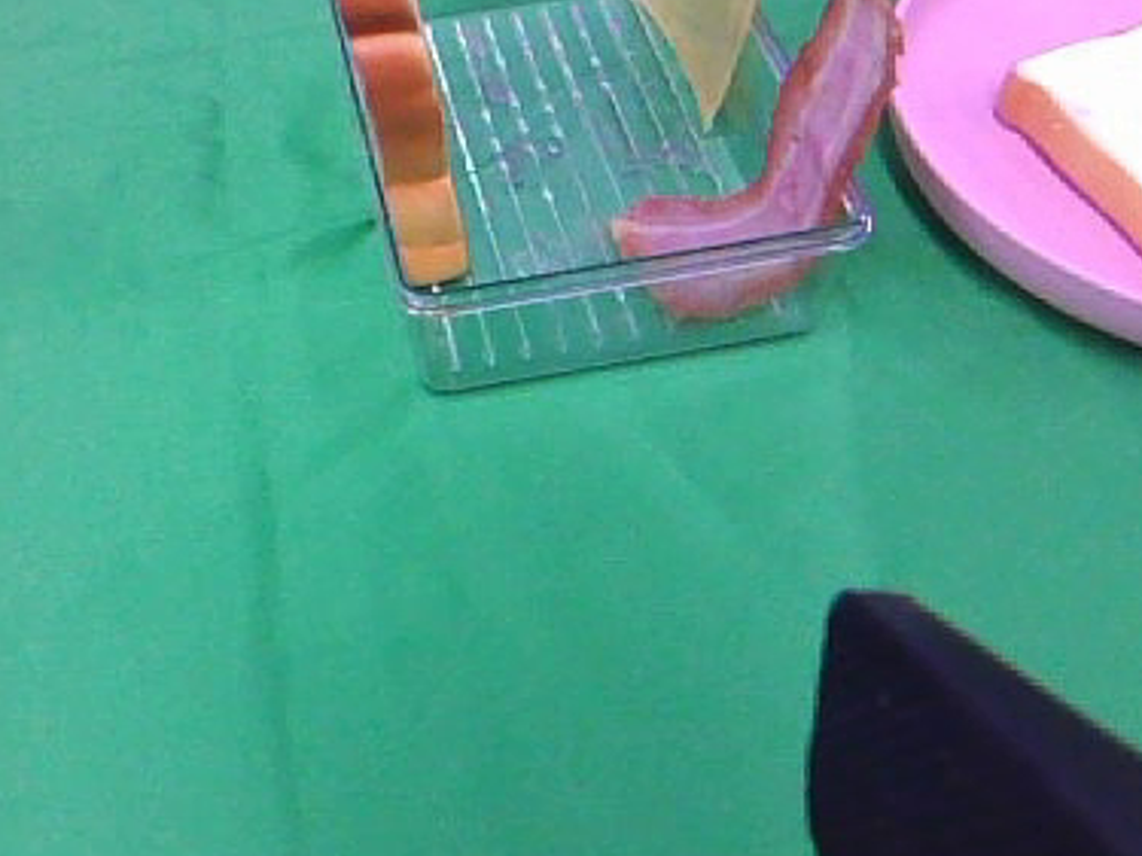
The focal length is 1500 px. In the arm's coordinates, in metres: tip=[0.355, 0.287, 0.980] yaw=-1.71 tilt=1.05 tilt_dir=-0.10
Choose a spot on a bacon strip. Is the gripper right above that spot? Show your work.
Bacon strip: pixel (835, 89)
Where the gripper would land: below the picture
Error right in the picture ≈ 0.128 m
Error up in the picture ≈ 0.265 m
Picture right, in the arm's axes = (cos(yaw), sin(yaw)) = (cos(-1.71), sin(-1.71)) = (-0.139, -0.990)
Picture up, in the arm's axes = (-sin(yaw), cos(yaw)) = (0.990, -0.139)
Move = error right × picture right + error up × picture up = 0.128 × (-0.139, -0.990) + 0.265 × (0.990, -0.139) = (0.245, -0.164) m
Goal = tip + move = (0.355, 0.287) + (0.245, -0.164) = (0.600, 0.123) m
Length of the move = √(0.245² + (-0.164)²) = 0.295 m
Lined up (within 0.02 m)? 0.295 ≥ 0.02, so no
